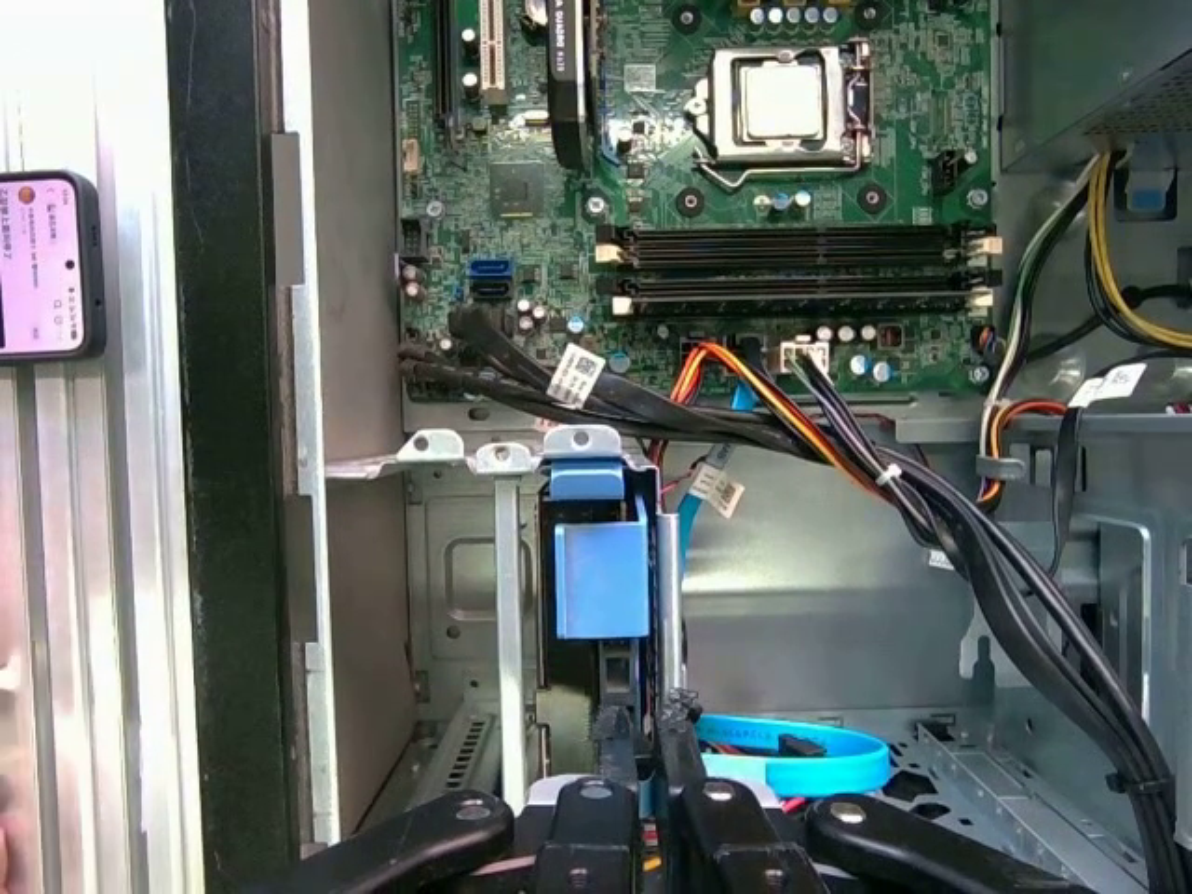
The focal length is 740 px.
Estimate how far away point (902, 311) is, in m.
0.301
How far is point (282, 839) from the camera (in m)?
0.153
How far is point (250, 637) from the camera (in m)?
0.151
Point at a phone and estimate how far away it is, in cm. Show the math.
Position in the image: (41, 261)
Opposite edges: (53, 172), (53, 358)
Size in pixels = 358 − 172 = 186 px
Physical size ≈ 7.8 cm
Depth = focal length × physical size / size in pixels = 740 × 7.8 / 186 = 31.0 cm
